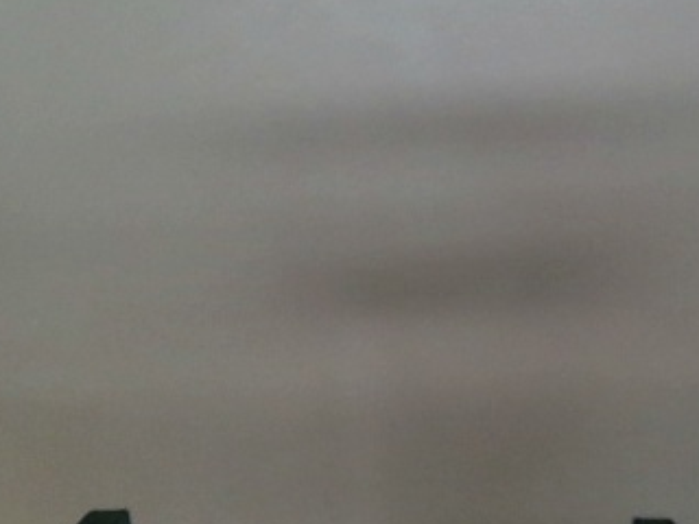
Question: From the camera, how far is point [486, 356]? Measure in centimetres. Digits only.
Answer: 54.2

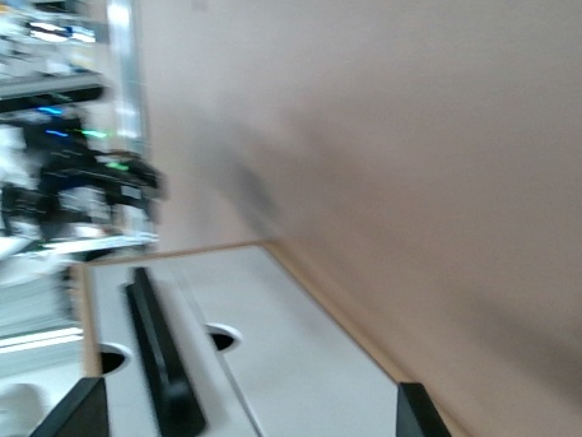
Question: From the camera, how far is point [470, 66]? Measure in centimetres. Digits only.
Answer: 25.3

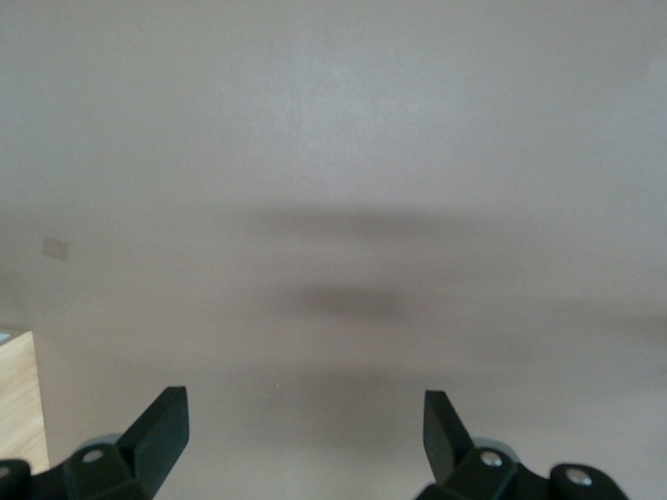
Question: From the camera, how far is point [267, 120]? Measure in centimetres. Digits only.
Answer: 42.2

